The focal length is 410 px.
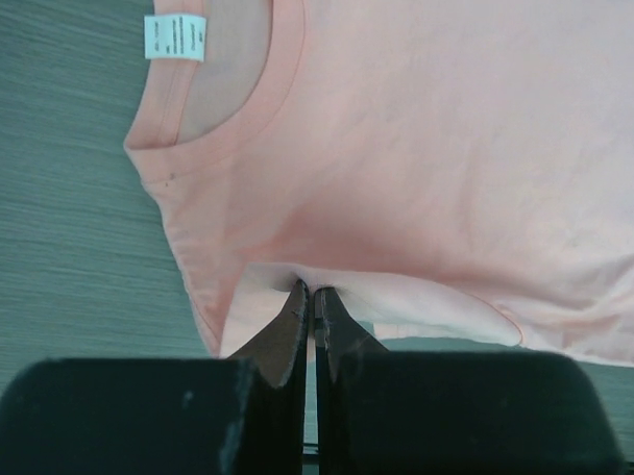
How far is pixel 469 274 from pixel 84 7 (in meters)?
0.313

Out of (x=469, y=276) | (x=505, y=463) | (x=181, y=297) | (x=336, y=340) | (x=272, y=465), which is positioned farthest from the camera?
(x=469, y=276)

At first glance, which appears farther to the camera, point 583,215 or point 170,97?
point 583,215

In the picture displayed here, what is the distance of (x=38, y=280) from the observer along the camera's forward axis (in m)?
0.268

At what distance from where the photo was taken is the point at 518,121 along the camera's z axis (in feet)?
0.978

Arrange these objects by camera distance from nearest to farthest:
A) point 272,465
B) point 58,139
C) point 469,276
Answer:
point 272,465 → point 58,139 → point 469,276

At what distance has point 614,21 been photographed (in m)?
0.293

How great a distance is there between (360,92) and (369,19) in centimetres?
4.6

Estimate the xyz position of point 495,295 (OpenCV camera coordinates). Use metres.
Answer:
(0.143, 0.046, 0.323)

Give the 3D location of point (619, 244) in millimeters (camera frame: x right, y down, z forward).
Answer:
(255, 6, 337)

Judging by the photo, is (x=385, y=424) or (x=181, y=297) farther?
(x=181, y=297)

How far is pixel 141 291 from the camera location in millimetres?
280

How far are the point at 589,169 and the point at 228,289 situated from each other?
0.961ft

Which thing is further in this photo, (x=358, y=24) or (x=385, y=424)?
(x=358, y=24)

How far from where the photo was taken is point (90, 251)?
269mm

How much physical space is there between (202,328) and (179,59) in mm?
179

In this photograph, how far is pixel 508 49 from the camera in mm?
285

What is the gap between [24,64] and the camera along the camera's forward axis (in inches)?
9.46

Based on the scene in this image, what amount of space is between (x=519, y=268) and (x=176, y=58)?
0.960 ft

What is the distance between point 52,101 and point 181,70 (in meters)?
0.079

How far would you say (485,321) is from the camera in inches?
10.45

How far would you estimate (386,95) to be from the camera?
27.8cm

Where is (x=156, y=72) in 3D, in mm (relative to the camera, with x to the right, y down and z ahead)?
(-98, -101, 251)
